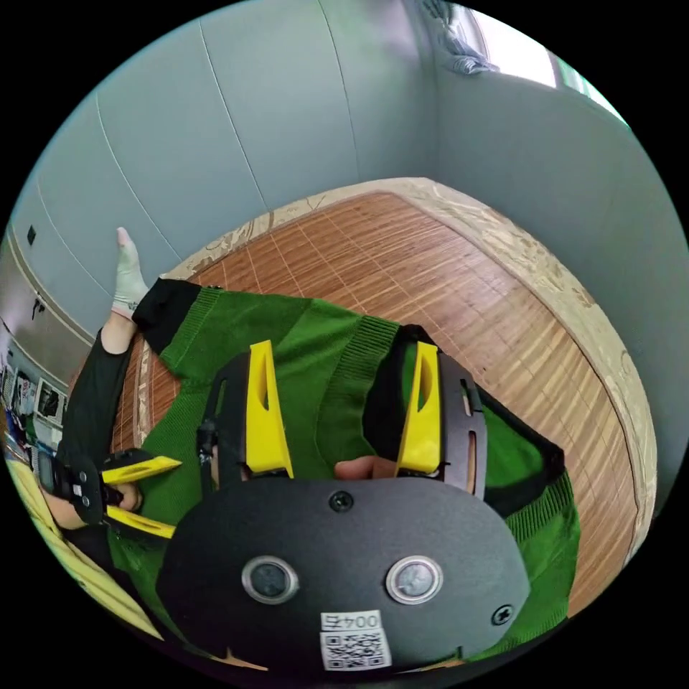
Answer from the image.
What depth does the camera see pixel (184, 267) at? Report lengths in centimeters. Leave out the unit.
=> 40.7
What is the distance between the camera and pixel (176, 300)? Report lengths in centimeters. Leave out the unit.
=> 34.6
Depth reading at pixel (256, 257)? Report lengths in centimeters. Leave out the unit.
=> 36.9
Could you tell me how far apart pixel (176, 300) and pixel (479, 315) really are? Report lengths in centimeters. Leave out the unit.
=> 57.8
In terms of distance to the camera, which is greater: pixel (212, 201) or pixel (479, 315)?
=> pixel (212, 201)
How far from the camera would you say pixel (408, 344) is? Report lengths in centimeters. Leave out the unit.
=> 23.4
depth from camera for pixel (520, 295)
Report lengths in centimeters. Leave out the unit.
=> 24.8
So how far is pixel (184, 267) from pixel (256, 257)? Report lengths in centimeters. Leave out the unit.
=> 25.0
